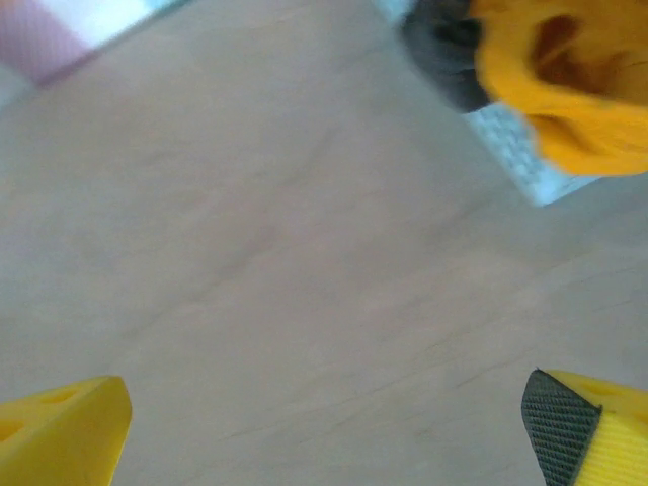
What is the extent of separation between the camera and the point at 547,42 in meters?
0.19

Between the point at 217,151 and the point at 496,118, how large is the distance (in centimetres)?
23.1

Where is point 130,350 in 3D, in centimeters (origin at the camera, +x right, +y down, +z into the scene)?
(-15.3, 8.6, 32.0)

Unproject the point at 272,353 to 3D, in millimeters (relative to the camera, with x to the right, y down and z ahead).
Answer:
(-33, 78, 282)

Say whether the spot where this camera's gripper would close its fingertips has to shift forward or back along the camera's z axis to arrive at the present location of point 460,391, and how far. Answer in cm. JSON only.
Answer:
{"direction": "forward", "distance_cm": 14.5}

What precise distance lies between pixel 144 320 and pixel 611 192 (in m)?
0.35

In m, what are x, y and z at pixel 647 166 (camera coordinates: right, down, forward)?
(0.140, -0.033, 0.168)

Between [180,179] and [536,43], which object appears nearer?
[536,43]

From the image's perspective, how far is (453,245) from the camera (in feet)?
0.88

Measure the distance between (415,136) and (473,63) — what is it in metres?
0.10

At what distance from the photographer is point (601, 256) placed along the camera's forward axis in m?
0.24

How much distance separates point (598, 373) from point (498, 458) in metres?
0.07

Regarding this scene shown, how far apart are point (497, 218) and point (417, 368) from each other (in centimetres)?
11.2

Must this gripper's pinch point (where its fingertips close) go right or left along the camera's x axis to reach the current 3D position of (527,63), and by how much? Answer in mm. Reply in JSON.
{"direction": "right", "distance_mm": 94}

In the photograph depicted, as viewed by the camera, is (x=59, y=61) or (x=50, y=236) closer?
(x=50, y=236)

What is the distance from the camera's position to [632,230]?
0.24 metres

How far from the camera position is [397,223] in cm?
28.5

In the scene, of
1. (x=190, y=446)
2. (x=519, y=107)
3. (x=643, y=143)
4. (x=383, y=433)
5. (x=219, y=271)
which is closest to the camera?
(x=643, y=143)

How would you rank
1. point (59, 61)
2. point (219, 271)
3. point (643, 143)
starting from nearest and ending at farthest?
1. point (643, 143)
2. point (219, 271)
3. point (59, 61)

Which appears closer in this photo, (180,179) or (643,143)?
(643,143)

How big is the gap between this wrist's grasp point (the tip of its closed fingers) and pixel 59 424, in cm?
5.3

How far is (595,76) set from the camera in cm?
18.9

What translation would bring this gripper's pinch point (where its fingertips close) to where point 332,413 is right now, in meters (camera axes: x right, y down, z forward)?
(0.007, 0.074, 0.164)

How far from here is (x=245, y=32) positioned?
1.307 feet

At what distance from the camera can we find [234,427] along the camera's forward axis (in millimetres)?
274

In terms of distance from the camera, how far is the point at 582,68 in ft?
0.63

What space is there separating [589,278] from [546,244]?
0.03 meters
